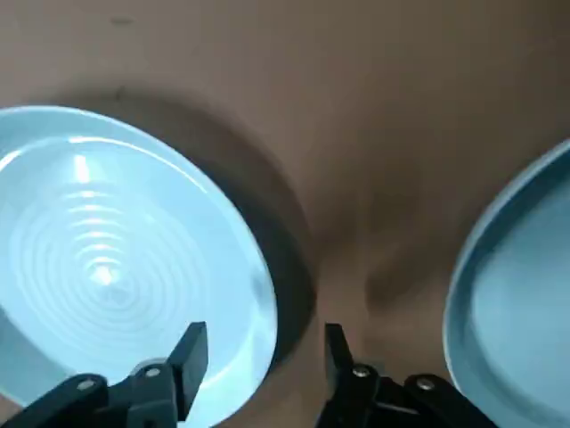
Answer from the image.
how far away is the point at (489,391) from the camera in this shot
175 millimeters

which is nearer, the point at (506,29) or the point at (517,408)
the point at (506,29)

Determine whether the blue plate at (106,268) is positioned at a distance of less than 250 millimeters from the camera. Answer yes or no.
yes

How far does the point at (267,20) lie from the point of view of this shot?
136 millimeters

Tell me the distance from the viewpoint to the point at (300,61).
139 millimeters

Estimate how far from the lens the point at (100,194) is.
167 millimeters

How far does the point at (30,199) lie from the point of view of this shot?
173 millimeters

